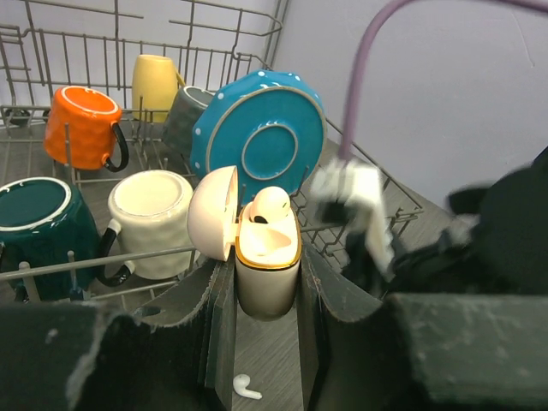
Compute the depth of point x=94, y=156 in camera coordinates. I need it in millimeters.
It's roughly 460 millimeters from the lens.
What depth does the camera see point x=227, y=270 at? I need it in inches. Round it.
Estimated at 4 inches.
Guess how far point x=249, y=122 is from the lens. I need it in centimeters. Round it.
About 40 centimeters.
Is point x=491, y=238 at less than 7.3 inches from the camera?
yes
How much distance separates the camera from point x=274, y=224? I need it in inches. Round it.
I'd say 5 inches.
